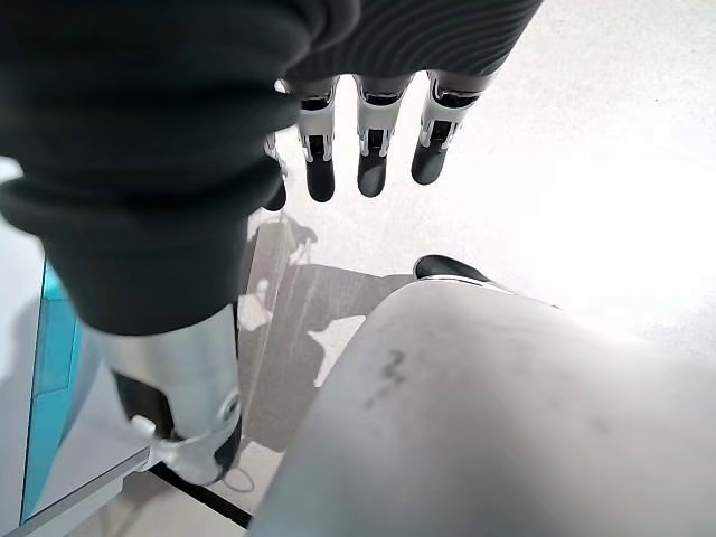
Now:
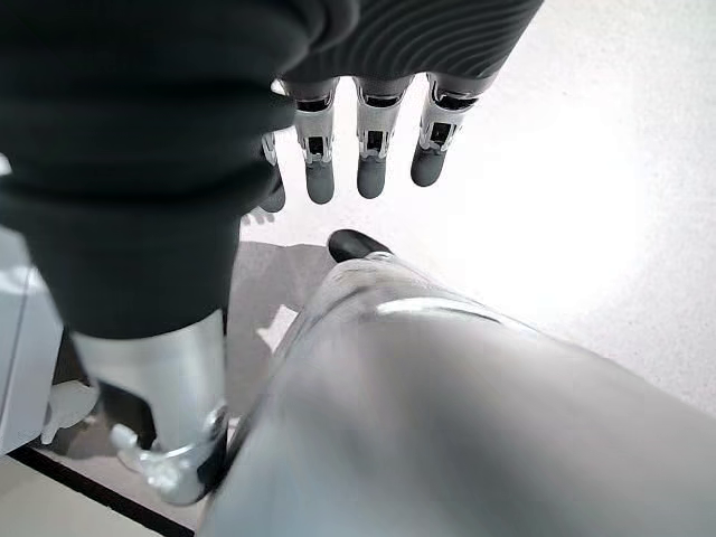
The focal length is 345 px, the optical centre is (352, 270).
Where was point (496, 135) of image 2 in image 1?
[592, 148]
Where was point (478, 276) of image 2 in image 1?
[585, 296]
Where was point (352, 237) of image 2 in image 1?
[444, 263]
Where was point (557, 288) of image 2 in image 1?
[684, 304]
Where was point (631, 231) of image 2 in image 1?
out of view
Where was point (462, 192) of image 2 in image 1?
[559, 210]
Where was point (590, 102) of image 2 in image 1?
[700, 101]
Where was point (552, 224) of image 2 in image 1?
[669, 234]
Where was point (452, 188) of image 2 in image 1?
[547, 206]
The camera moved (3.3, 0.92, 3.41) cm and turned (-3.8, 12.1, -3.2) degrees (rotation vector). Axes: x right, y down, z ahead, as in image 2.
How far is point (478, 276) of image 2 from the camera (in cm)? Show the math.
Match in image 1: (585, 296)
Lens distortion: small
Without the rotation = (585, 296) rotated by (3.8, -12.1, 3.2) degrees = (489, 281)
Disparity in x = 489 - 478 = 11 px
Pixels from centre = 489 - 352 = 137 px
Depth = (focal length · move right - pixels from centre · move ahead) / disparity = (345 · 3.3 - 137 · 3.41) / 11 = (1138.5 - 467.17) / 11 = 671.33 / 11 = 61.0 cm
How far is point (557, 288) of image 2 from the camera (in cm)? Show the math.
Match in image 1: (684, 304)
Lens distortion: small
Without the rotation = (684, 304) rotated by (3.8, -12.1, 3.2) degrees = (563, 291)
Disparity in x = 563 - 557 = 6 px, too small to triangulate
Depth ≈ 61.2 cm
